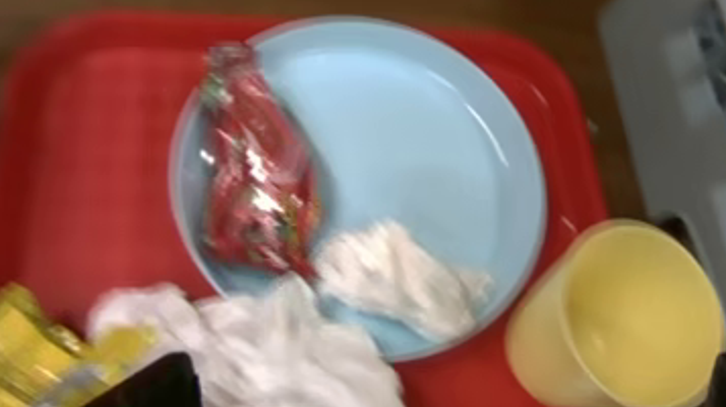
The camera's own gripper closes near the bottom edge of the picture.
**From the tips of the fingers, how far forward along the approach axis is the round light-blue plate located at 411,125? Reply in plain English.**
Moving straight along its axis, the tool tip reaches the level of the round light-blue plate located at 411,125 after 26.8 cm.

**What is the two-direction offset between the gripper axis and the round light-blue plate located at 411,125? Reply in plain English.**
To center the round light-blue plate located at 411,125 on the tool axis, the gripper moves 2.7 cm to the left and 7.6 cm down.

